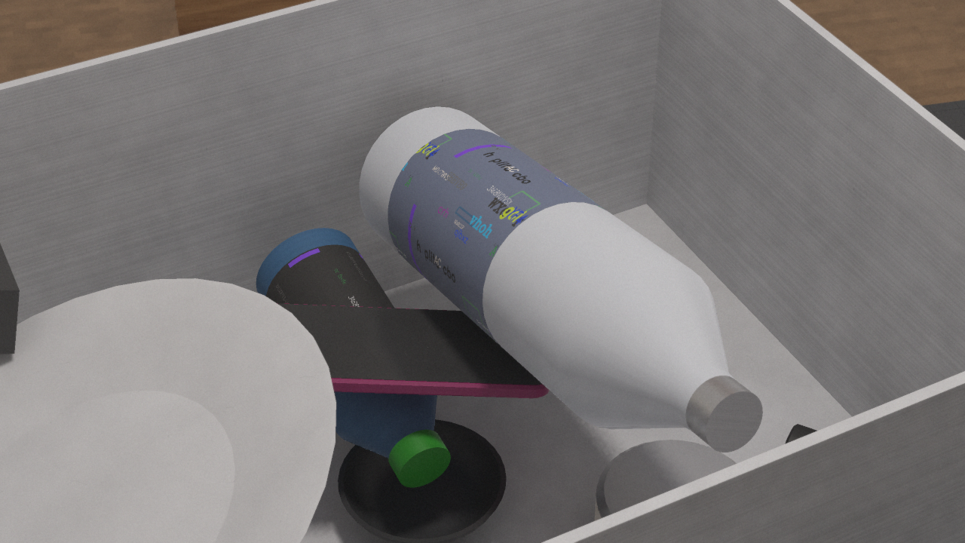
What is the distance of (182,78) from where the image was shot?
916 mm

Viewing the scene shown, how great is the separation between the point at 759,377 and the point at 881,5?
2.06m

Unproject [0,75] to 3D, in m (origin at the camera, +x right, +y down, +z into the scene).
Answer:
(-0.785, -0.320, 2.788)

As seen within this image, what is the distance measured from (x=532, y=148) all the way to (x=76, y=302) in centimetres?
35.2

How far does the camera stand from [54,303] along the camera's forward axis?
37.92 inches

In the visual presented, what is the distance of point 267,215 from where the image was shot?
99.9 centimetres

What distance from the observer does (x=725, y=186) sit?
104.5 centimetres

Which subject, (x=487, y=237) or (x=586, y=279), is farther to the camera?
(x=487, y=237)

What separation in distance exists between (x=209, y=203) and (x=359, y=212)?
0.325 ft

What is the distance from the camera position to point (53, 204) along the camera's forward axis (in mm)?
924

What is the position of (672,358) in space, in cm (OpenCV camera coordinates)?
(8.5, 3.9, 76.5)

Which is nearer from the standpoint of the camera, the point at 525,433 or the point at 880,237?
the point at 880,237

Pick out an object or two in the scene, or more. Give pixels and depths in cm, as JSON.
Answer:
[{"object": "bowl", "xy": [430, 502], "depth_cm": 93.9}, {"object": "bottle", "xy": [556, 280], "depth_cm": 80.7}]

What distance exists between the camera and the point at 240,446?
2.393 ft

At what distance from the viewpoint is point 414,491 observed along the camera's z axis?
94.5 cm

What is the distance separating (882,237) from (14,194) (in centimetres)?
46.1

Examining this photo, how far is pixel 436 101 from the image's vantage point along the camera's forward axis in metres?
1.01
